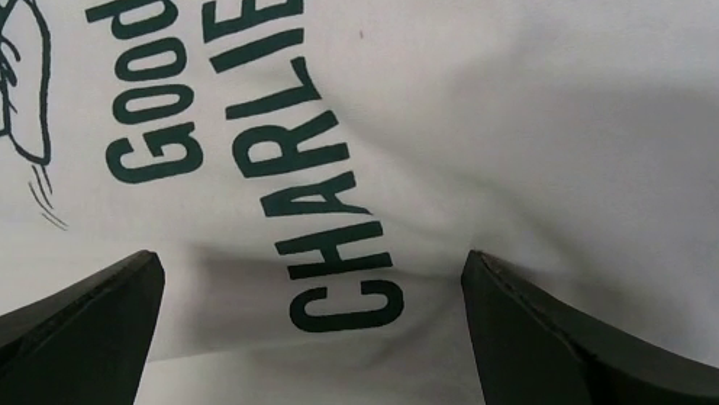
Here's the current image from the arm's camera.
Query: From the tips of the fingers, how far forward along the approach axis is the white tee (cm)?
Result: 3.7
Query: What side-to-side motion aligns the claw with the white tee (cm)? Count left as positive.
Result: 0.1
